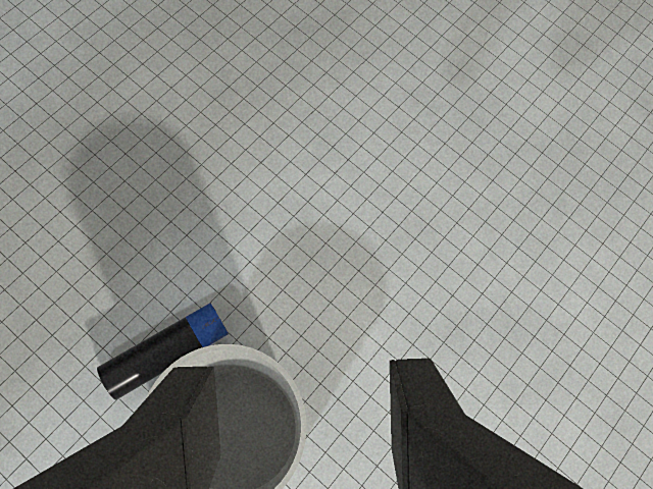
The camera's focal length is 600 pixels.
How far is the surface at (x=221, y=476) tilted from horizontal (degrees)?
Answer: About 0 deg
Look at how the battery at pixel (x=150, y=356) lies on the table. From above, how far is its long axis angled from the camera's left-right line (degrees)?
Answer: About 32 deg
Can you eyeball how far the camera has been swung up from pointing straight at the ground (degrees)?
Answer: About 18 deg
